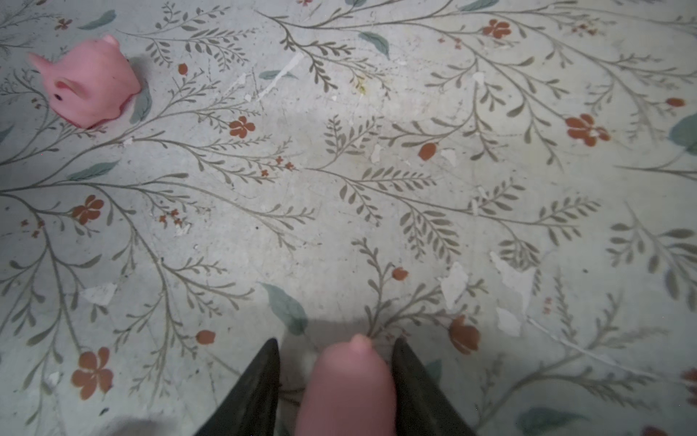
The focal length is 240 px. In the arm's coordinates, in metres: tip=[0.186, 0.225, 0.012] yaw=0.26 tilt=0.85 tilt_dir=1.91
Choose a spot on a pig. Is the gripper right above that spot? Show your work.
Pig: pixel (349, 389)
Going straight down, the gripper lands at: (333, 351)
Gap right in the picture ≈ 0.007 m
Gap up in the picture ≈ -0.007 m
Picture right, in the arm's axes = (cos(yaw), sin(yaw)) = (cos(0.26), sin(0.26)) = (0.966, 0.257)
Picture up, in the arm's axes = (-sin(yaw), cos(yaw)) = (-0.257, 0.966)
Move = gap right · picture right + gap up · picture up = 0.007 · (0.966, 0.257) + (-0.007) · (-0.257, 0.966) = (0.009, -0.005) m
Target = tip + move = (0.186, 0.225) + (0.009, -0.005) = (0.195, 0.220) m
Distance to move = √(0.009² + (-0.005)²) = 0.010 m
Lined up (within 0.02 m)? 0.010 < 0.02, so yes
